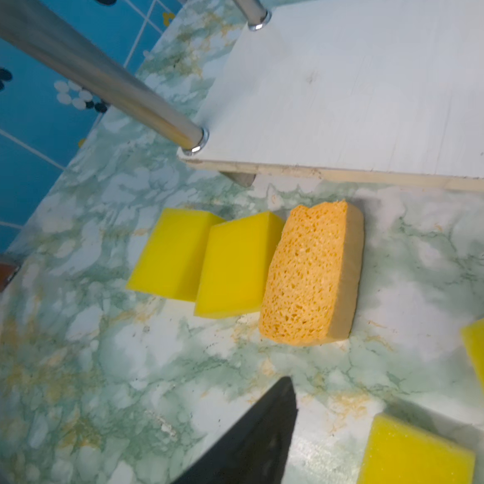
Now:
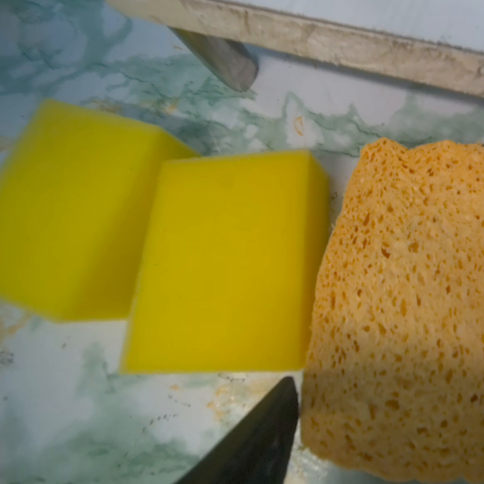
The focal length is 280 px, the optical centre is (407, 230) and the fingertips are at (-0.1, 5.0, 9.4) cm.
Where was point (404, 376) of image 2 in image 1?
[299, 303]
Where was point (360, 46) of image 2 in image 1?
[274, 169]
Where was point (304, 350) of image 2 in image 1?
[262, 297]
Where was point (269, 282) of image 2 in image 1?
[251, 273]
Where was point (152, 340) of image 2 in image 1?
[205, 300]
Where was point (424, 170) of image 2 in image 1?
[315, 216]
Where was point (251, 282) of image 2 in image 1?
[244, 273]
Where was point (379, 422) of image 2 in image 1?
[288, 322]
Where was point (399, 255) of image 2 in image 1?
[301, 254]
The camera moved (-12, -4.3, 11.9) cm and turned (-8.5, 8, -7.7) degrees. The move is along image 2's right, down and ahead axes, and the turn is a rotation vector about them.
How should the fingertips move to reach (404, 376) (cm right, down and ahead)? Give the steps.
Match in image 1: (299, 303)
Lens distortion: small
Without the rotation = (299, 303) rotated by (8.5, -8, 7.7) degrees = (248, 245)
Shift in x = 248 - 404 = -156 px
Pixels from centre = 248 - 407 = -159 px
Depth = (focal length * move right - pixels from centre * move ahead) / shift = (280 * (-12) - (-159) * 11.9) / (-156) = (-3360 - (-1892.1)) / (-156) = -1467.9 / (-156) = 9.4 cm
Right of the camera: about -0.1 cm
Down from the camera: about 4.6 cm
Offset = (right, down, depth) - fingertips = (-0.1, 4.6, 9.4) - (-0.1, 5.0, 9.4) = (0.0, -0.4, 0.0) cm
Would closing now pinch that exact spot? yes
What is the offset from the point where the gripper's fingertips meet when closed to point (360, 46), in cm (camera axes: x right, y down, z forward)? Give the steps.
Match in image 1: (274, 169)
Lens distortion: small
Without the rotation = (274, 169) rotated by (8.5, -8, 7.7) degrees = (228, 94)
Shift in x = 228 - 360 = -132 px
Pixels from centre = 228 - 407 = -179 px
Depth = (focal length * move right - pixels from centre * move ahead) / shift = (280 * (-12) - (-179) * 11.9) / (-132) = (-3360 - (-2130.1)) / (-132) = -1229.9 / (-132) = 9.3 cm
Right of the camera: about -1.6 cm
Down from the camera: about -5.8 cm
Offset = (right, down, depth) - fingertips = (-1.6, -5.8, 9.3) - (-0.1, 5.0, 9.4) = (-1.5, -10.8, -0.1) cm
Would closing now pinch that exact spot? no
